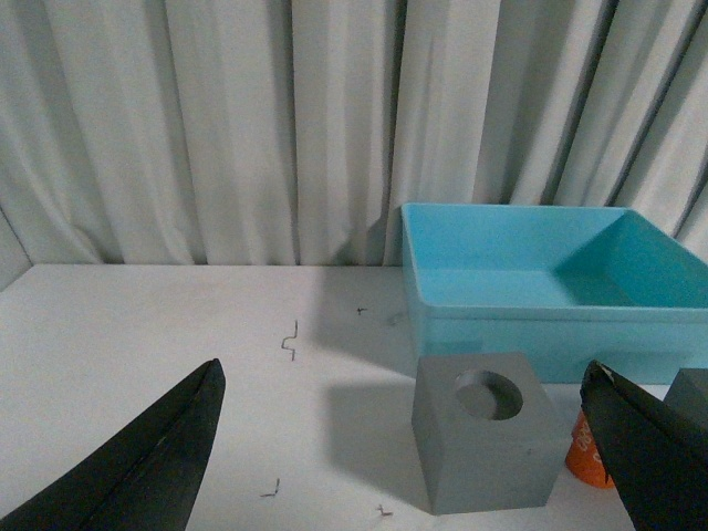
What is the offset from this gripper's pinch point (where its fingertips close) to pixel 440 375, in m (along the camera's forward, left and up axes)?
(0.242, -0.059, -0.059)

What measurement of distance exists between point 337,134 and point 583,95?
0.986ft

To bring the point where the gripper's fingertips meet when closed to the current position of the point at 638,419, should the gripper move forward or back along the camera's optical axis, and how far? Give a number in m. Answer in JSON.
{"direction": "back", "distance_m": 0.020}

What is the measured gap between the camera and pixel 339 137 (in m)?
0.533

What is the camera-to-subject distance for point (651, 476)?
8.0 centimetres

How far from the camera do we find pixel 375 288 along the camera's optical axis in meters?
0.598

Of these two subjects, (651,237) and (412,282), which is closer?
(412,282)

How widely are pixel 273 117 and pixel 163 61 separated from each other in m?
0.137

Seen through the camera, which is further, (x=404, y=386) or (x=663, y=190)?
(x=663, y=190)

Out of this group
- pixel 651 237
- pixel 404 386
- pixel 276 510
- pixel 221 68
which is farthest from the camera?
pixel 651 237

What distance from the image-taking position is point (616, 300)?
22.75 inches

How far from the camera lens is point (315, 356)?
483mm

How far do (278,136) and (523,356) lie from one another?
1.238 ft

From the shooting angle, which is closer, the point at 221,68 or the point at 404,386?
the point at 404,386

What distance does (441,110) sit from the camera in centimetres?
51.8

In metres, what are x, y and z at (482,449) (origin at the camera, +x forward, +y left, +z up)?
(0.291, -0.085, -0.118)

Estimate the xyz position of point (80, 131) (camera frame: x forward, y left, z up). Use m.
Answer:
(0.540, 0.338, 0.174)

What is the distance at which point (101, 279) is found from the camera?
0.611 metres

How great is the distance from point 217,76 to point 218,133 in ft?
0.213

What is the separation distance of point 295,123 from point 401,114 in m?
0.126

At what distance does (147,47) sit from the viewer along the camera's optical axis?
0.491m

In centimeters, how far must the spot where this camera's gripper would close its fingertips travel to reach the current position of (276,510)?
29.1

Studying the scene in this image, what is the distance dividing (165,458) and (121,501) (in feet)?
0.037

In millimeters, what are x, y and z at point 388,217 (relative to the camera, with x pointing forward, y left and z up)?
(597, -47, 73)

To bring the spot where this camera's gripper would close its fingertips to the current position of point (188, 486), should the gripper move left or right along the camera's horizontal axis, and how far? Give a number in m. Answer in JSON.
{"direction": "left", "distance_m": 0.041}

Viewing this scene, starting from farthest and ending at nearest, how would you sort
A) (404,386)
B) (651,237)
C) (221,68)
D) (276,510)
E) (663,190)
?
(663,190)
(651,237)
(221,68)
(404,386)
(276,510)

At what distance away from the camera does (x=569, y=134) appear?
1.825 feet
